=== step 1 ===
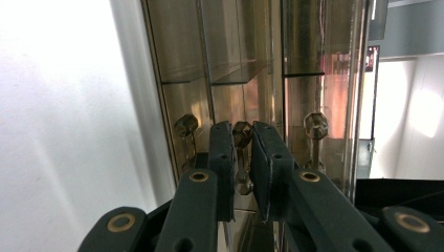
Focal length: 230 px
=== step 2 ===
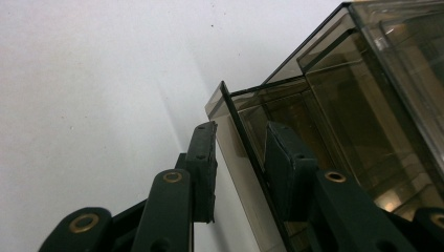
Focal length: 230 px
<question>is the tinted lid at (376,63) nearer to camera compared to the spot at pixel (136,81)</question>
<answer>Yes.</answer>
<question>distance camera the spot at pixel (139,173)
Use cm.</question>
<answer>About 13.6 cm.</answer>
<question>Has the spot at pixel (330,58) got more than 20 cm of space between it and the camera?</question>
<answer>No.</answer>
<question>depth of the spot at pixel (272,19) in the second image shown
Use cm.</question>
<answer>About 20.9 cm.</answer>
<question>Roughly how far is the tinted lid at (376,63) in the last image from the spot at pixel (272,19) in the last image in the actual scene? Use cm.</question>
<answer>About 15.4 cm.</answer>
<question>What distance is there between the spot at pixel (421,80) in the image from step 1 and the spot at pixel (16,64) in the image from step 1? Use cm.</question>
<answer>About 270.0 cm.</answer>
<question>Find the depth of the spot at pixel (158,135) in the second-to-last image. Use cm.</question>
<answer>About 13.1 cm.</answer>
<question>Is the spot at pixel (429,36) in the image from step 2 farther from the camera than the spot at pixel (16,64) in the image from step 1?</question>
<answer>Yes.</answer>
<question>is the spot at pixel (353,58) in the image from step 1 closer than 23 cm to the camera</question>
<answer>Yes.</answer>
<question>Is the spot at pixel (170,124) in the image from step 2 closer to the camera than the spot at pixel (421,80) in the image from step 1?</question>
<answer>Yes.</answer>
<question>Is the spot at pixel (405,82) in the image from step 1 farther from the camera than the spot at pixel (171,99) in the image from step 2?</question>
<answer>Yes.</answer>
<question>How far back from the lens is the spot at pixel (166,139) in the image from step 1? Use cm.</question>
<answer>About 13.8 cm.</answer>
